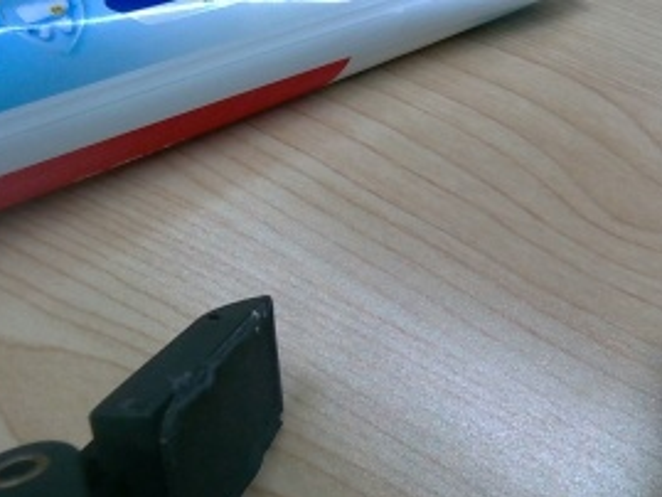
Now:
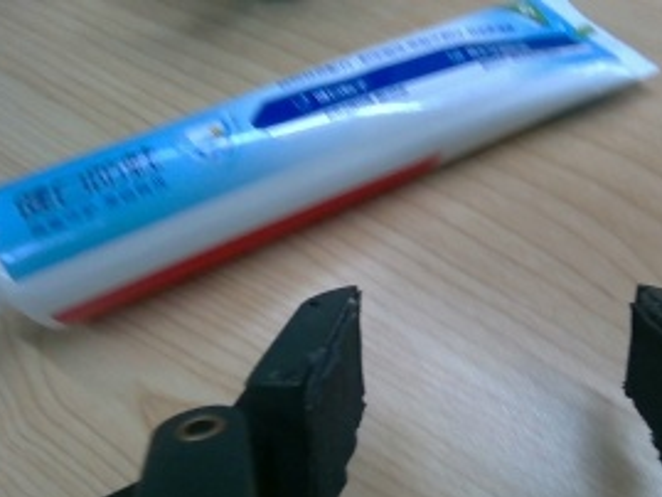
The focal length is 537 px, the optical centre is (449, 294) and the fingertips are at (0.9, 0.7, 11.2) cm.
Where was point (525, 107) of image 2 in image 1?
[448, 7]
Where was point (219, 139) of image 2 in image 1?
[61, 19]
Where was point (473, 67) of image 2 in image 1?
out of view
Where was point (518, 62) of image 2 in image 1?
out of view
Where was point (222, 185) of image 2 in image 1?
[65, 76]
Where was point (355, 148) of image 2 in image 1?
[241, 42]
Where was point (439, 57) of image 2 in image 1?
out of view
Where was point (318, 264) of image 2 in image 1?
[204, 186]
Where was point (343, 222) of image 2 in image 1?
[233, 139]
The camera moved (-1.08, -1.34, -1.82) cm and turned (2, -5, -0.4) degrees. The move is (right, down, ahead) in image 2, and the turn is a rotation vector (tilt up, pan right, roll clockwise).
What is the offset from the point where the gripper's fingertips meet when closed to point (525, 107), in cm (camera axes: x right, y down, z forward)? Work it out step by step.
In image 1: (448, 7)
Lens distortion: small
With the camera's turn undone = (448, 7) rotated by (-2, 5, 0.4) degrees = (496, 30)
Disparity in y = 30 - 107 = -77 px
Pixels from centre = 30 - 294 = -264 px
Depth = (focal length · move down - pixels from centre · move ahead) / disparity = (537 · (-1.34) - (-264) · (-1.82)) / (-77) = (-719.58 - 480.48) / (-77) = -1200.06 / (-77) = 15.6 cm
Right of the camera = (x - centre x) · depth / focal length = (525 - 449) · 15.6 / 537 = 2.2 cm
Down from the camera = (y - centre y) · depth / focal length = (107 - 294) · 15.6 / 537 = -5.4 cm
From the fingertips = (right, down, depth) - fingertips = (2.2, -5.4, 15.6) - (0.9, 0.7, 11.2) = (1.3, -6.1, 4.4) cm
Would the fingertips close on that exact spot? no
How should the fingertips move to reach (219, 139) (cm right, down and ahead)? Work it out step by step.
In image 1: (61, 19)
Lens distortion: small
With the camera's turn undone = (61, 19) rotated by (-2, 5, 0.4) degrees = (135, 54)
Disparity in y = 54 - 139 = -85 px
Pixels from centre = 54 - 294 = -240 px
Depth = (focal length · move down - pixels from centre · move ahead) / disparity = (537 · (-1.34) - (-240) · (-1.82)) / (-85) = (-719.58 - 436.8) / (-85) = -1156.38 / (-85) = 13.6 cm
Right of the camera = (x - centre x) · depth / focal length = (219 - 449) · 13.6 / 537 = -5.8 cm
Down from the camera = (y - centre y) · depth / focal length = (139 - 294) · 13.6 / 537 = -3.9 cm
From the fingertips = (right, down, depth) - fingertips = (-5.8, -3.9, 13.6) - (0.9, 0.7, 11.2) = (-6.7, -4.6, 2.4) cm
Would the fingertips close on that exact spot? no
